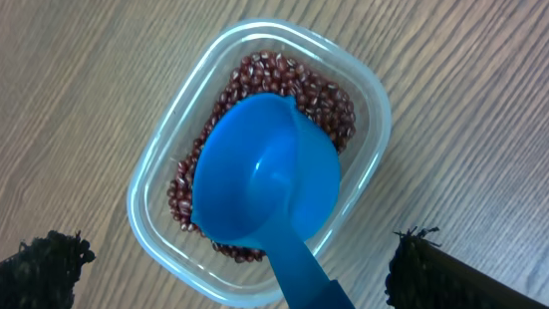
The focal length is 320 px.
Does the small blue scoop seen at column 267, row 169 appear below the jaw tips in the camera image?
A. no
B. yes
A

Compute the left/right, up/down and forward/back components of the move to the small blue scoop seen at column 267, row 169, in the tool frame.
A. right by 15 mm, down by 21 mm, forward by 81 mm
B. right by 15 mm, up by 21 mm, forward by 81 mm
A

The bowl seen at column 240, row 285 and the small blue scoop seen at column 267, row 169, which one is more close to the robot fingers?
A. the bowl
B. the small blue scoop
B

